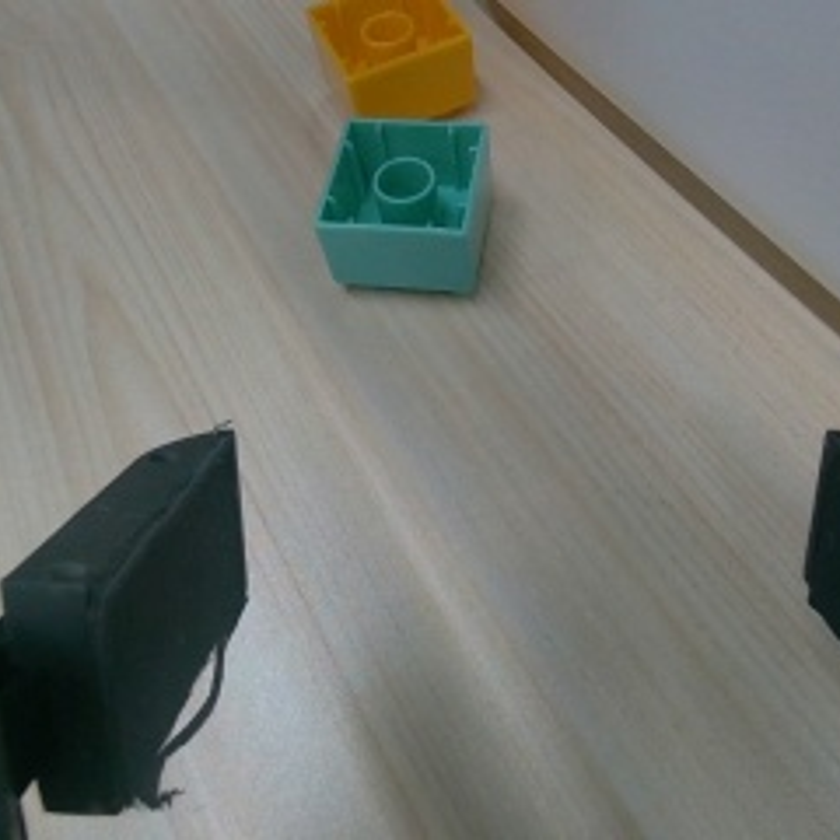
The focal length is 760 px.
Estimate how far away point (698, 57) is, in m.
0.15
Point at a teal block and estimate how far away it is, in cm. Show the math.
Location: (404, 204)
Edges: (399, 289), (406, 125)
Apparent size = √((406 − 399)² + (289 − 125)²) = 164 px
Real size ≈ 3.6 cm
Depth = focal length × real size ÷ apparent size = 760 × 3.6 ÷ 164 = 16.7 cm
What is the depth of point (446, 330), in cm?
16.5
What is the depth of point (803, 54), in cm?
12.4
